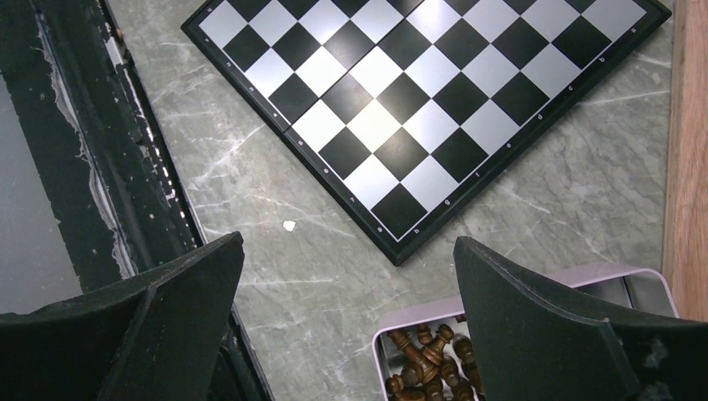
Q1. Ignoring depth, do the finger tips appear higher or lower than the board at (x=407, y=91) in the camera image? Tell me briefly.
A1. In the camera image, the finger tips appear lower than the board at (x=407, y=91).

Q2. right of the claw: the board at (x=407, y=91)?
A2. yes

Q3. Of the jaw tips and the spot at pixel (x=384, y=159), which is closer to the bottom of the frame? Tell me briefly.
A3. The jaw tips are nearer the bottom of the frame than the spot at pixel (x=384, y=159).

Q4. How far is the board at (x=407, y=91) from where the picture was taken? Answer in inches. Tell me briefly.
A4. Depth: 11.3 inches.

